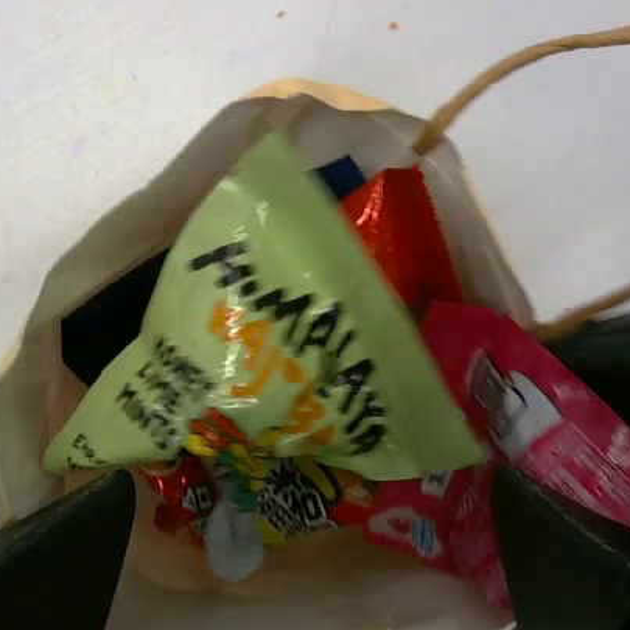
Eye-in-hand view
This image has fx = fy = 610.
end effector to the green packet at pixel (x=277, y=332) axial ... 17 millimetres.
